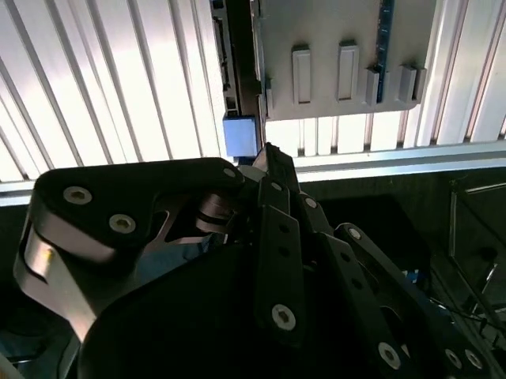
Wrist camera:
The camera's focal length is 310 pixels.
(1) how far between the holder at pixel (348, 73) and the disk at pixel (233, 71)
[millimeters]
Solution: 177mm
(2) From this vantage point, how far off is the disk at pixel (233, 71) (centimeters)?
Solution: 18.5cm
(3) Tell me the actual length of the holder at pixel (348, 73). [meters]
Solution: 0.055m
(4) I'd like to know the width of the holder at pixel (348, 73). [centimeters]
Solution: 1.9cm
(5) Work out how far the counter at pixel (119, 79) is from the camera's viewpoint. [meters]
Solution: 0.338m
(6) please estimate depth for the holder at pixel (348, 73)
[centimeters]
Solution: 31.6cm
